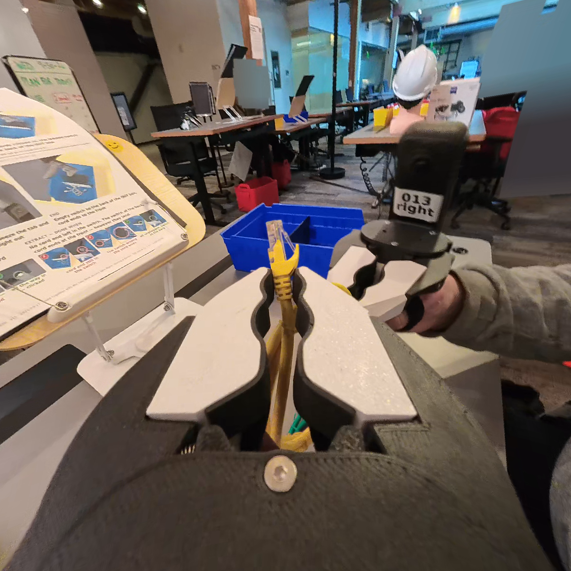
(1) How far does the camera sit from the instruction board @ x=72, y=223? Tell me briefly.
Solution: The camera is separated from the instruction board @ x=72, y=223 by 0.354 m.
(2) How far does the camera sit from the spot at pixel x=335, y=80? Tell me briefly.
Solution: The camera is separated from the spot at pixel x=335, y=80 by 3.292 m.
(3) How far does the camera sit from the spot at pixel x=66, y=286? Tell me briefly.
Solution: The camera is separated from the spot at pixel x=66, y=286 by 0.314 m.
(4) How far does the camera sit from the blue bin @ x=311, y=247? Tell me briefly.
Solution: The camera is separated from the blue bin @ x=311, y=247 by 0.516 m.
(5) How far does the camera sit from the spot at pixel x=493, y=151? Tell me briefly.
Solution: The camera is separated from the spot at pixel x=493, y=151 by 1.917 m.
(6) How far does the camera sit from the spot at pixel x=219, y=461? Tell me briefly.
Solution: The camera is separated from the spot at pixel x=219, y=461 by 0.050 m.
